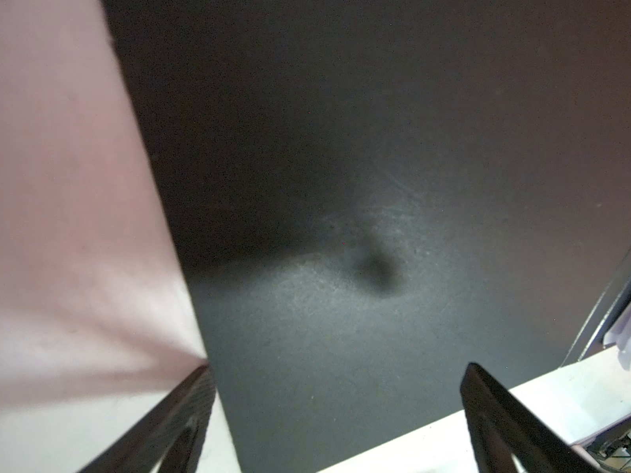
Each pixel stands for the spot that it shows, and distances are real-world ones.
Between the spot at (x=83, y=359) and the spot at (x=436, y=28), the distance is 13 centimeters.
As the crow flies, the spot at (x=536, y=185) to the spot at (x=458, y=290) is 5 centimeters.
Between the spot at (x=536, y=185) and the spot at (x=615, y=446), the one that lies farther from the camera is the spot at (x=615, y=446).
